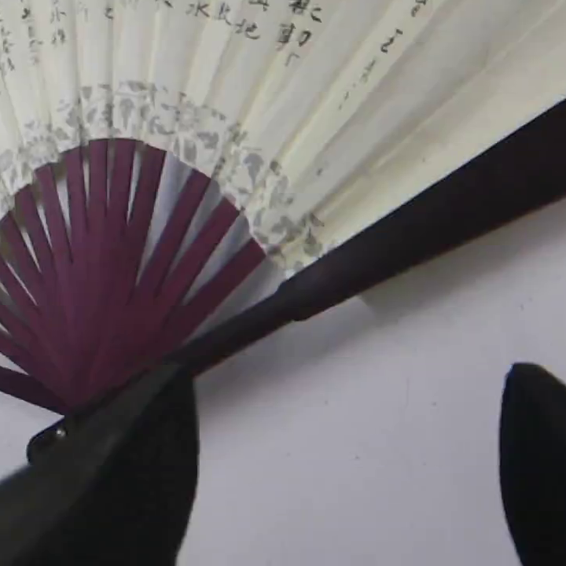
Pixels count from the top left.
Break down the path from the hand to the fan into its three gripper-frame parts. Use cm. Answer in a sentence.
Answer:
I can touch the fan with my fingertips by moving 12.8 centimetres to the left, 2.0 centimetres up and 19.2 centimetres forward.
